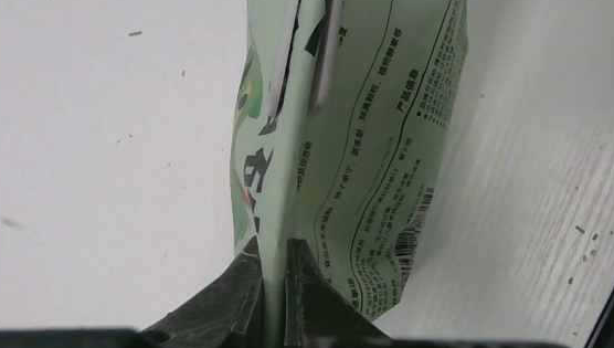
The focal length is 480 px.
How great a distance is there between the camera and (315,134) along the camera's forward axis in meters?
0.177

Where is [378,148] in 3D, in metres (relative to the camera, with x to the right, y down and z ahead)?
(0.029, -0.010, 0.200)

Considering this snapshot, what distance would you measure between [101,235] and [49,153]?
0.082 m

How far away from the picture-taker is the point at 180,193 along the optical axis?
346 millimetres

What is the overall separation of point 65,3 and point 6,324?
281mm

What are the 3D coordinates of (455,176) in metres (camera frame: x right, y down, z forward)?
(0.087, 0.001, 0.283)

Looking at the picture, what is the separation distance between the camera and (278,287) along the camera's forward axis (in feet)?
0.363

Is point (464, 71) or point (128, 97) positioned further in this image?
point (128, 97)

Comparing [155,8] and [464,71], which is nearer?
[464,71]

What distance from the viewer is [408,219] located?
0.750 feet

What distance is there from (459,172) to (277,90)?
7.41 inches

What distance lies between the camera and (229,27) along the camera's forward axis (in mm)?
327

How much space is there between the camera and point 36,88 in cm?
38.6

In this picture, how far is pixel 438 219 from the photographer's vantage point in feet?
0.942

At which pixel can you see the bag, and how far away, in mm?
(366, 120), 193 mm

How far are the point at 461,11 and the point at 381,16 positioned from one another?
4.8 centimetres

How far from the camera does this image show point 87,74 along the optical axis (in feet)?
1.208

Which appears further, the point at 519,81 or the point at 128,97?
the point at 128,97
